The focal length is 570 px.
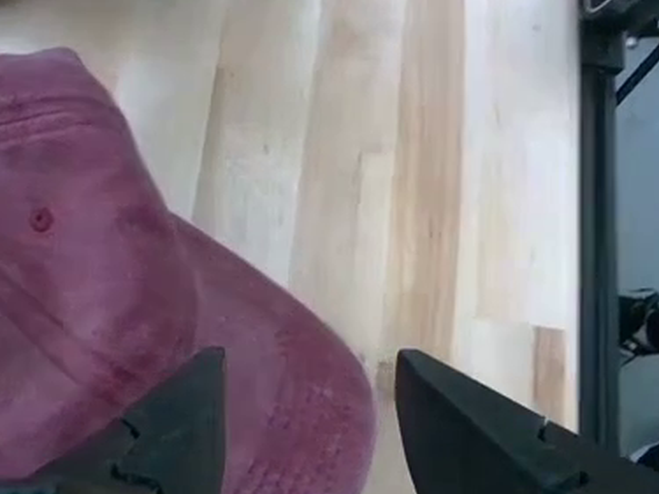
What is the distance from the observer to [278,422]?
188 mm

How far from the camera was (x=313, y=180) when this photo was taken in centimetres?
26.6

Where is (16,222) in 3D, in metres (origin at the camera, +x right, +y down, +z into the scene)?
(-0.108, -0.009, 0.186)

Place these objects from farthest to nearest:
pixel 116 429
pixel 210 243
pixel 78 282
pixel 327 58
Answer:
pixel 327 58, pixel 210 243, pixel 78 282, pixel 116 429

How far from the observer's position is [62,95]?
18.1cm

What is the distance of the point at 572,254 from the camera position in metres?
0.290

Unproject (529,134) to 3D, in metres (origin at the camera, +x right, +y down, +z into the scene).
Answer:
(0.099, -0.056, 0.301)

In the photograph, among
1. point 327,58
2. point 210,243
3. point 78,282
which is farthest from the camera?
point 327,58

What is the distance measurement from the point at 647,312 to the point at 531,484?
4.344ft

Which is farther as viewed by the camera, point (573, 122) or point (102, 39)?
point (573, 122)

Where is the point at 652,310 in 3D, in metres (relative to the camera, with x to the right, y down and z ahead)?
(0.657, 0.131, 1.236)

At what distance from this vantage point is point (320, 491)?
7.35 inches

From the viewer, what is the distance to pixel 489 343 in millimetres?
268

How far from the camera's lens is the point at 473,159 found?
0.289 metres

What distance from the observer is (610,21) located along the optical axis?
0.308 metres

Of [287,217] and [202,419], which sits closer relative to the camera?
[202,419]

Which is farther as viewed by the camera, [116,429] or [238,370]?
[238,370]

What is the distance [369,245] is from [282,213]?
0.140ft

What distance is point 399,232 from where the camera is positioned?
0.270 m

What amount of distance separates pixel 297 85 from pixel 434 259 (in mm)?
105

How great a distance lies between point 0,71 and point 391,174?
0.170m

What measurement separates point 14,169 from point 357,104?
6.30 inches

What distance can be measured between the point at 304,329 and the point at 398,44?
158 millimetres
